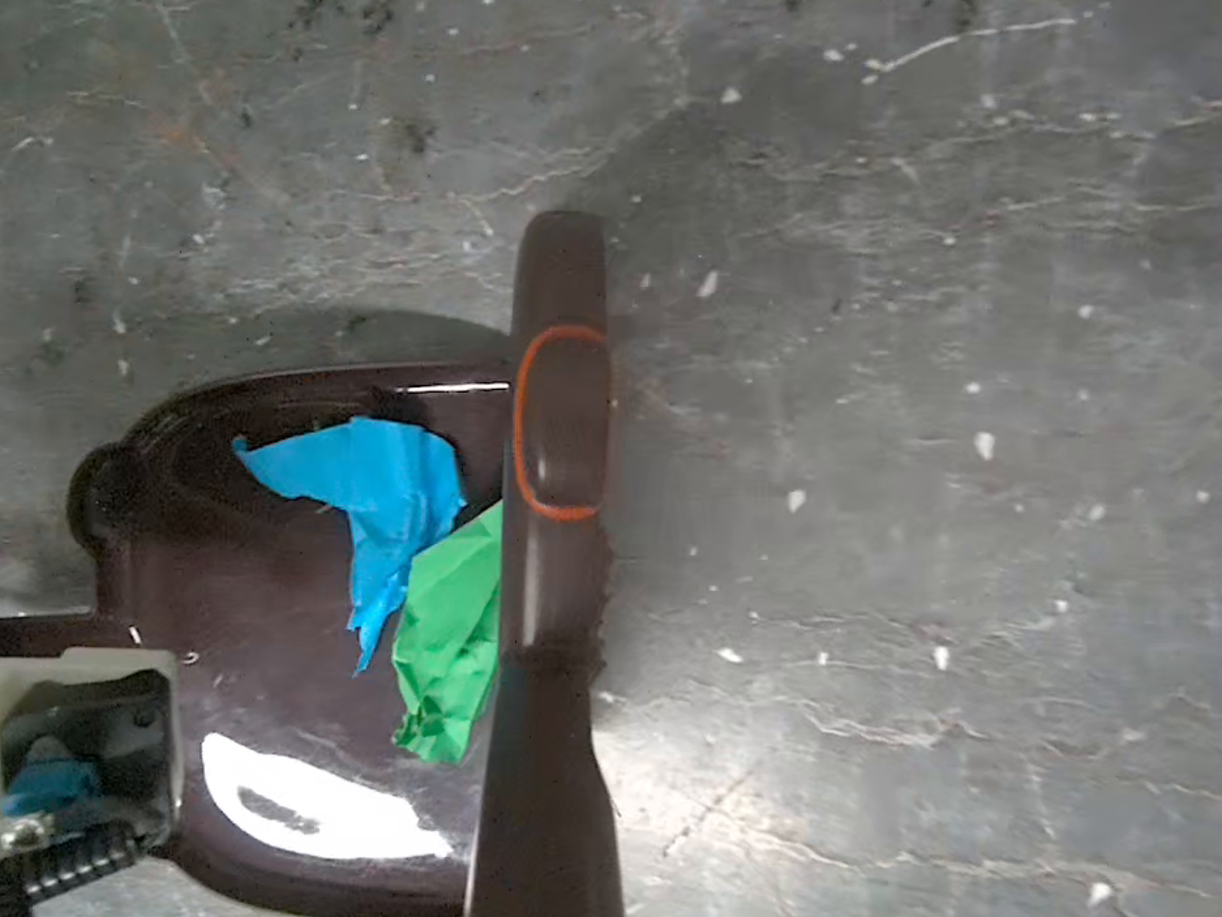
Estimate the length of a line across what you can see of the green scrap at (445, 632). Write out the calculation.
Real span ≈ 6.7 cm
Opposite edges: (442, 763), (448, 536)
Span in the image = √((448 − 442)² + (763 − 536)²) = 227 px
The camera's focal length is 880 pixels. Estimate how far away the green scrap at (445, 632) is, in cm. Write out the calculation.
Distance from the camera = focal length × real span ÷ span in the image = 880 × 6.7 ÷ 227 = 26.0 cm
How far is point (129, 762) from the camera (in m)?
0.191
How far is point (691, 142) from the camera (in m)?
0.238
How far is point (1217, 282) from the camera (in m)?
0.216
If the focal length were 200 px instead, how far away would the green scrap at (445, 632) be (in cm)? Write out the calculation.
Distance from the camera = focal length × real span ÷ span in the image = 200 × 6.7 ÷ 227 = 5.9 cm
